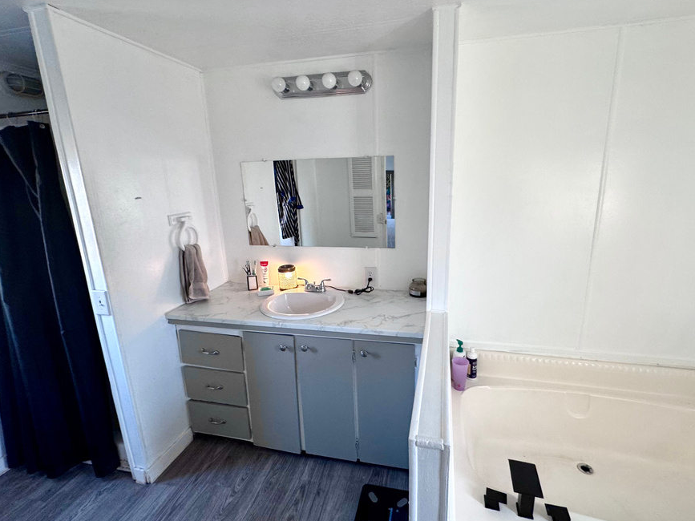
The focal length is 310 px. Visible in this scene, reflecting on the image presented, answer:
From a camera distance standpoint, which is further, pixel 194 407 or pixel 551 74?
pixel 194 407

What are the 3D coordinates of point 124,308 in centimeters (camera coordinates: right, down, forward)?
(-107, 23, 159)

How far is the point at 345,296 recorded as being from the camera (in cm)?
197

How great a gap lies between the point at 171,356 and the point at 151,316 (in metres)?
0.29

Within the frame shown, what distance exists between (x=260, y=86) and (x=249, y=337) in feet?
5.00

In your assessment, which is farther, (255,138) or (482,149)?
(255,138)

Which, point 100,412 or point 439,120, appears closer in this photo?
point 439,120

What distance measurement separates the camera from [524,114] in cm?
139

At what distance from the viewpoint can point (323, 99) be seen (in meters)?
1.86

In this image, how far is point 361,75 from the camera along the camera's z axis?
1691 millimetres

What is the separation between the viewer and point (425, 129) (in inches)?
67.9

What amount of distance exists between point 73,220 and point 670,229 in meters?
2.73

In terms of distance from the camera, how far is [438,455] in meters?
0.70

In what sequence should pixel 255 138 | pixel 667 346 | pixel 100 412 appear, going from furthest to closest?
pixel 255 138
pixel 100 412
pixel 667 346

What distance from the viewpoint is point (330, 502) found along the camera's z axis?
1610 millimetres

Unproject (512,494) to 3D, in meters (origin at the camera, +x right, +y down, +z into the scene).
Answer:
(0.62, 0.86, 1.13)

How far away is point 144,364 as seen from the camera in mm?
1713

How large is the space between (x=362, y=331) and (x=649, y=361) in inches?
55.8

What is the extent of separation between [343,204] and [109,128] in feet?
3.93

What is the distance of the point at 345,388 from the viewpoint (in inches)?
66.2

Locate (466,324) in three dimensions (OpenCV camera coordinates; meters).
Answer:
(0.67, 0.35, 1.69)

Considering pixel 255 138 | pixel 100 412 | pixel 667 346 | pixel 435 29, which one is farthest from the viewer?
pixel 255 138

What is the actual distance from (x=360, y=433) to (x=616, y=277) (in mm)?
1529
